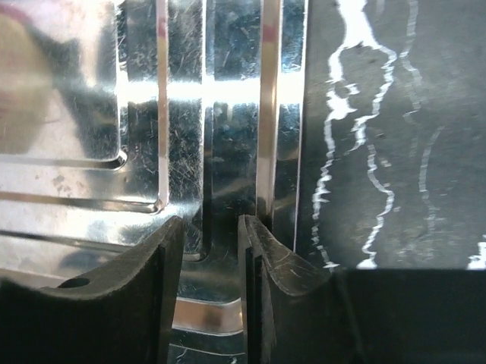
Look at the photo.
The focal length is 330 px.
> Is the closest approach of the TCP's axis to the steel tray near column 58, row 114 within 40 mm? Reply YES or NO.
NO
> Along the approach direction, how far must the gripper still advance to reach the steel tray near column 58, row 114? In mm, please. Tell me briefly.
Looks like 54 mm.
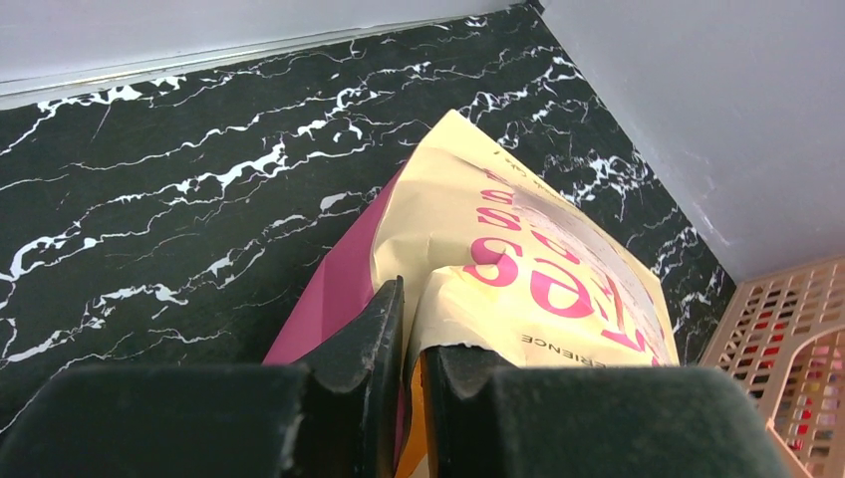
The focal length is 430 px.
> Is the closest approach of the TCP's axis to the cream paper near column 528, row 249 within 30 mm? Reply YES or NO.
NO
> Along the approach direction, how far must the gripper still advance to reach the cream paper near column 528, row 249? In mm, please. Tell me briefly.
Looks like 10 mm.
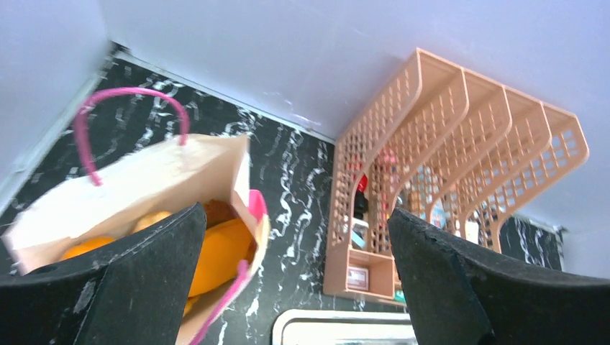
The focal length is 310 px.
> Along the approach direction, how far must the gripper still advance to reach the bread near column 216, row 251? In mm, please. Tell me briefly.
Looks like 92 mm.
